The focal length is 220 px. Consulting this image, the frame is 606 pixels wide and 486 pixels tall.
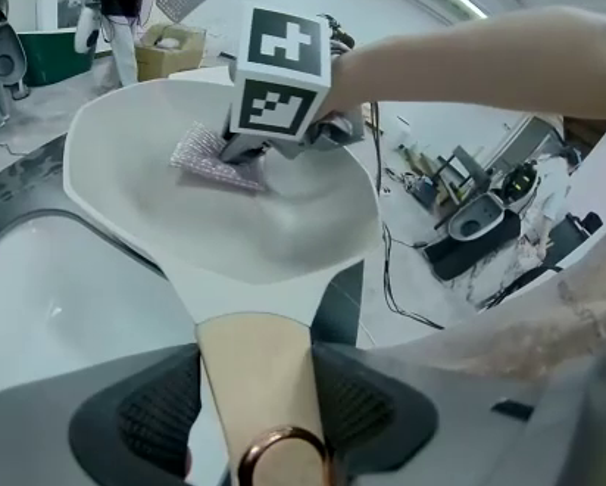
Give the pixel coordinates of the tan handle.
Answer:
(255,357)

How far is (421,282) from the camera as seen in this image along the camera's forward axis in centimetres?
184.5

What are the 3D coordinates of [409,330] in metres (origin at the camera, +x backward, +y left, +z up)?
(-1.472, -0.753, -0.600)

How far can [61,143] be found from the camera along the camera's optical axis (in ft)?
0.61

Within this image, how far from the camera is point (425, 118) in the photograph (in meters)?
3.78

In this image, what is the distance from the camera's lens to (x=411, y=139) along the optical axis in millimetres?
4102

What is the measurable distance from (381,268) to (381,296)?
244 millimetres

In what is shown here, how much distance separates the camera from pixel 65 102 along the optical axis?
1038mm

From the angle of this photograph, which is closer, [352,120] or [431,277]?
[352,120]

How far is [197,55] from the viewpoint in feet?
6.13

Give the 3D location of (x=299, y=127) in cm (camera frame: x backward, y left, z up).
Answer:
(-18.3, 0.0, 10.2)

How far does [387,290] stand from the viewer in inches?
61.85

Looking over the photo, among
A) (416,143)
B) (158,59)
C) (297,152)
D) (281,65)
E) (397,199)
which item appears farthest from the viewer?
(416,143)

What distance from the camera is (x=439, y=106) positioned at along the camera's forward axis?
3.58m

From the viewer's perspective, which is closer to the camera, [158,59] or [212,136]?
[212,136]

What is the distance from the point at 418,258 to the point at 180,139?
2.19 m

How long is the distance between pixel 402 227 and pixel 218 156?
221.1cm

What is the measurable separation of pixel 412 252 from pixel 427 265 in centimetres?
19.9
